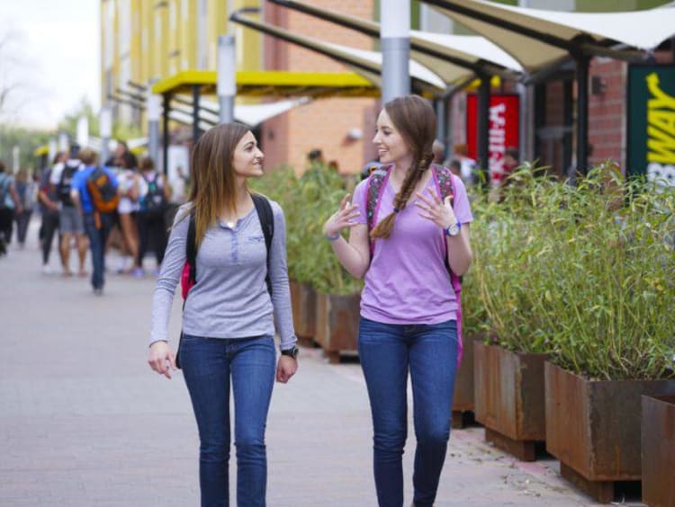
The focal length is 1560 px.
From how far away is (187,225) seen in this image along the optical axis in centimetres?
557

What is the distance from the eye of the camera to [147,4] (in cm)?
6662

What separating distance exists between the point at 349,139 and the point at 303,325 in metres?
23.6

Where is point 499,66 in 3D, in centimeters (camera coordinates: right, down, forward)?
(178, -206, 1720)

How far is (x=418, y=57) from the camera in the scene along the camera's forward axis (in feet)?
63.6

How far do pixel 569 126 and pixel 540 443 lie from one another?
14.0m

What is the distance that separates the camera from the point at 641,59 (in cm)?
1289

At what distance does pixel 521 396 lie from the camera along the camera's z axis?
7824mm

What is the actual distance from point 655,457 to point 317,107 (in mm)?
31293

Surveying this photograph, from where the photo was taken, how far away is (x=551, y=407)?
7.38m

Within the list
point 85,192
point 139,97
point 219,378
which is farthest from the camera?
point 139,97

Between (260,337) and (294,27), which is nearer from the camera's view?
(260,337)

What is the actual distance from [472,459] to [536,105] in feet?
49.6

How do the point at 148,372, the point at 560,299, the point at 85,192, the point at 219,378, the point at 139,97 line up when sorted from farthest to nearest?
the point at 139,97
the point at 85,192
the point at 148,372
the point at 560,299
the point at 219,378

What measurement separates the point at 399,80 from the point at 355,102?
2660 centimetres

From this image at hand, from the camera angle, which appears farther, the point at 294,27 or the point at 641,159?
the point at 294,27

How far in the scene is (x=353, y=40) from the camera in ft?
121

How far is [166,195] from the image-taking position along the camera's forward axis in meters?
23.8

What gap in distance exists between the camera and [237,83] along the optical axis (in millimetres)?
23859

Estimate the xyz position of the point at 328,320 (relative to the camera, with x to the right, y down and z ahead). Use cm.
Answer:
(-7, 54, 1249)

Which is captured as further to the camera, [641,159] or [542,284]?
[641,159]

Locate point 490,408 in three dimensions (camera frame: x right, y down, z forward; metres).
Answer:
(0.81, 0.83, 8.33)

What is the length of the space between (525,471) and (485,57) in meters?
9.20
